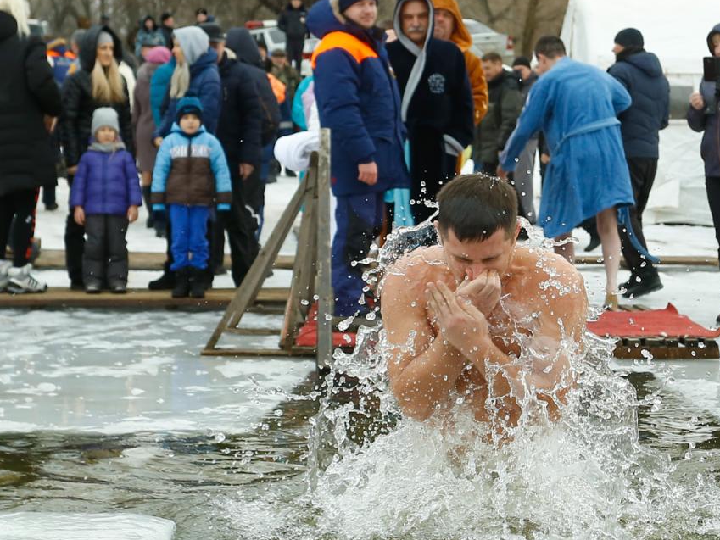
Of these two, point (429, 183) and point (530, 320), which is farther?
point (429, 183)

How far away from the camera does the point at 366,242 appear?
833 cm

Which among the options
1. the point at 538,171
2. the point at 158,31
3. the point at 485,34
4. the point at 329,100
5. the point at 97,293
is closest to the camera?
the point at 329,100

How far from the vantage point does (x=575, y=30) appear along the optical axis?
1708 cm

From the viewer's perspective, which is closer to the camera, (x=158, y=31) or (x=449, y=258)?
(x=449, y=258)

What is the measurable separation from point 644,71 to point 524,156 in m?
1.33

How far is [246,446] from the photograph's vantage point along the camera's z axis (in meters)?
5.95

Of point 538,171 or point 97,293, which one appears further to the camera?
point 538,171

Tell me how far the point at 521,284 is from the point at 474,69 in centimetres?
614

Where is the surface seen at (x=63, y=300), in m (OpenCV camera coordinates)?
(-1.85, 0.19, 10.30)

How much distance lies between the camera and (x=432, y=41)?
9067mm

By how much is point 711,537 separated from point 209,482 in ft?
5.60

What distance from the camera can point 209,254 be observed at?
10.6 meters

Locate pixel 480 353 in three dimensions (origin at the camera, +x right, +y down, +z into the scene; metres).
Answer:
(0.33, 0.23, 4.40)

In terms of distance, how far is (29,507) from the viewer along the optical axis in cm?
505

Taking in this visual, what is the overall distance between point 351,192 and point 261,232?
646 centimetres

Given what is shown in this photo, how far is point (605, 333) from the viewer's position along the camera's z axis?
26.9 ft

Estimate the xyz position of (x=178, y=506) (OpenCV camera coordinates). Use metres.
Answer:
(-0.55, 0.72, 5.02)

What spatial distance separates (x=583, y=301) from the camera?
185 inches

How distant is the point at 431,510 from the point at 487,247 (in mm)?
795

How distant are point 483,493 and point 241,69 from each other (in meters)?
7.21

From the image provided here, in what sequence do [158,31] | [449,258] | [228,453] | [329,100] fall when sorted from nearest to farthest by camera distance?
[449,258]
[228,453]
[329,100]
[158,31]

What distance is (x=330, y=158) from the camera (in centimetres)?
783
